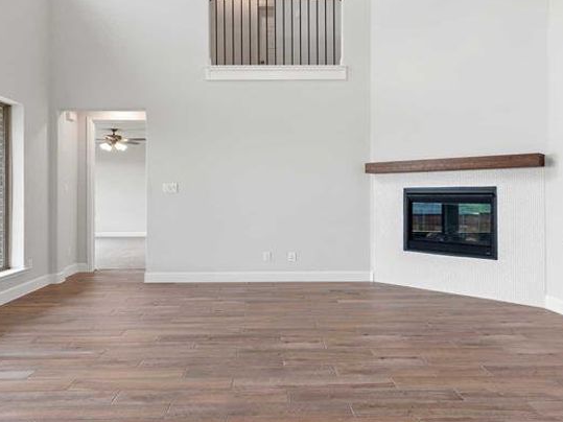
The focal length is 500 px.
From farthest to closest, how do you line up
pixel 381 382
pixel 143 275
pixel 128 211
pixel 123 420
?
1. pixel 128 211
2. pixel 143 275
3. pixel 381 382
4. pixel 123 420

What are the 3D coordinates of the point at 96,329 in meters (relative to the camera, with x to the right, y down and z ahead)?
(-1.59, 1.01, 4.23)

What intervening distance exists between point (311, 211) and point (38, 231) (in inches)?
136

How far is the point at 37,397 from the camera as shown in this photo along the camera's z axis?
9.26 feet

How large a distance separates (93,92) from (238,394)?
492 centimetres

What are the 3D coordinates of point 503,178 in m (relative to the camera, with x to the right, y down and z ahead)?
(2.34, -0.35, 5.31)

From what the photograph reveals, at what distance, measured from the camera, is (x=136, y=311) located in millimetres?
4877

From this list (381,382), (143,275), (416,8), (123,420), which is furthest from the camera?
(143,275)

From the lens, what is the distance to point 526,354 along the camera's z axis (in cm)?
364

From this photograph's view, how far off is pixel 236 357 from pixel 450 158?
3481 mm

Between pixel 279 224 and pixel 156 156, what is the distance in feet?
6.07

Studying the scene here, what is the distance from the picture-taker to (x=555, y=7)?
4840 millimetres

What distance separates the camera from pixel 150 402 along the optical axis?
9.09 ft

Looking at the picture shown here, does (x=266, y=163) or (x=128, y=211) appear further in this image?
(x=128, y=211)

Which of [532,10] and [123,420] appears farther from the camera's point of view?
[532,10]

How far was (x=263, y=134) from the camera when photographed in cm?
649

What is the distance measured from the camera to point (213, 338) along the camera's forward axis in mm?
3973

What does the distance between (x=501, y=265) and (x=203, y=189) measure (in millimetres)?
3659

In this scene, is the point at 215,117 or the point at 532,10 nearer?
the point at 532,10

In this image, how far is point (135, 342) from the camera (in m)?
3.88

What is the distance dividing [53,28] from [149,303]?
12.6 feet

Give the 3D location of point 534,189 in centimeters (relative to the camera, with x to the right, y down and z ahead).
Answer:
(255, -22, 510)

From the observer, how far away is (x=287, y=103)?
6.48 m
